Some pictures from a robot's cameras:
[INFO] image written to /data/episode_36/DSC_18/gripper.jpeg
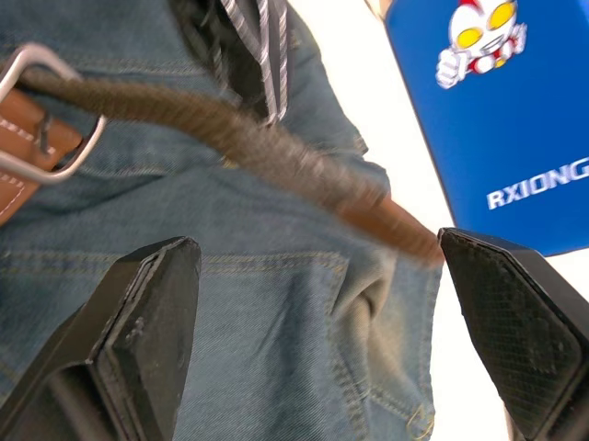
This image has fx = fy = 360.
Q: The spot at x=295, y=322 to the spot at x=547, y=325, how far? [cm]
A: 17.6
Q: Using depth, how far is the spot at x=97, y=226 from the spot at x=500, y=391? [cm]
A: 18.4
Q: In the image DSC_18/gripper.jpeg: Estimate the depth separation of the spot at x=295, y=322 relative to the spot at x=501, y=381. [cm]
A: 15.1
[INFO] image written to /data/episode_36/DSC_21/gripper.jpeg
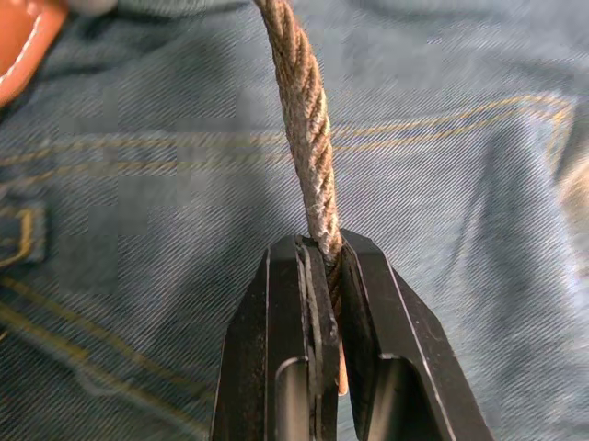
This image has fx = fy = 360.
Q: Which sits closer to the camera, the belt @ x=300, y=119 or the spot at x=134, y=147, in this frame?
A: belt @ x=300, y=119
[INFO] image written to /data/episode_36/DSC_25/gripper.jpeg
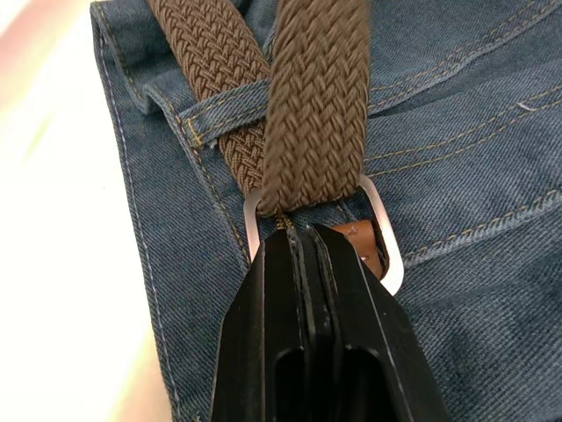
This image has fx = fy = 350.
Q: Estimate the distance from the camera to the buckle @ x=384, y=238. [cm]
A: 9.6
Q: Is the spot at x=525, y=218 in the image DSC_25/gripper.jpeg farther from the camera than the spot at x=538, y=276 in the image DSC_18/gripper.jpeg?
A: Yep
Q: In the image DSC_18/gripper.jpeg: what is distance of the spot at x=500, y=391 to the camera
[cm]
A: 7.6
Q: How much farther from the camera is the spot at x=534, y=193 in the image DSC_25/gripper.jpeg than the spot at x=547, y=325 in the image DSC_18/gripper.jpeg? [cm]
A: 3.4
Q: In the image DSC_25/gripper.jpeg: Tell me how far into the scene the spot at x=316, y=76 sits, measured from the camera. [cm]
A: 8.8
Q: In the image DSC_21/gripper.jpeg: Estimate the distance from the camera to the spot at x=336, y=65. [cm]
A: 13.2
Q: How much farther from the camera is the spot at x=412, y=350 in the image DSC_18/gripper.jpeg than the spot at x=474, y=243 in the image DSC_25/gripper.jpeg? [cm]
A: 22.6
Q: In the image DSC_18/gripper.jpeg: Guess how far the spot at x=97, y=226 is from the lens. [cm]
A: 18.5
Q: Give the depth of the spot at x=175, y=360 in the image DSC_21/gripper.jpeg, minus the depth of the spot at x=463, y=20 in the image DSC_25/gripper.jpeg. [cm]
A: -3.8
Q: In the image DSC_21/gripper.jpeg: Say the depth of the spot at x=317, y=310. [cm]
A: 6.6
